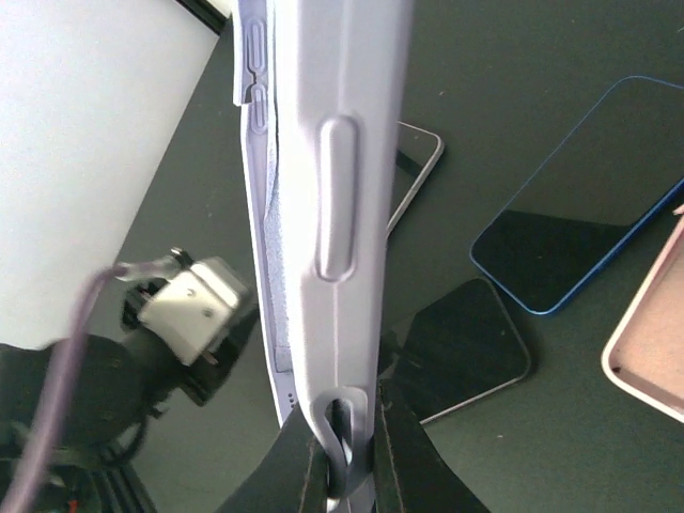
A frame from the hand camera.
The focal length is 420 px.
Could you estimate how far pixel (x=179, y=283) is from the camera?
28.5 centimeters.
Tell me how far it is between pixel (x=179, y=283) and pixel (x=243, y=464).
18.4 centimeters.
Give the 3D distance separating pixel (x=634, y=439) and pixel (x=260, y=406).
28.0 centimeters.
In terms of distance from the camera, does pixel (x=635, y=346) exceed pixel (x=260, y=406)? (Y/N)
N.
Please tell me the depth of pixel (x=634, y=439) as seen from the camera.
19.8 centimeters.
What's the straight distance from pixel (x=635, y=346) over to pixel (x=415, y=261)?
14.9 centimeters.
